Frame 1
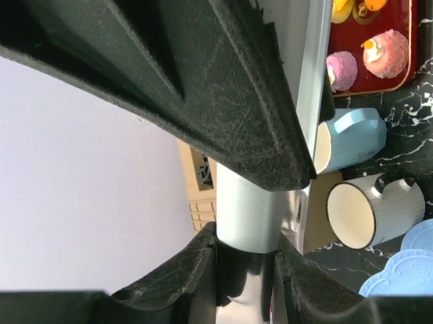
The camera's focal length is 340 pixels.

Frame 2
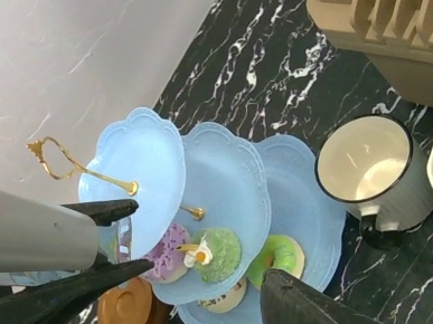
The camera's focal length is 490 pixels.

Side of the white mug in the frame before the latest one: right.
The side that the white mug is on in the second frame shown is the right.
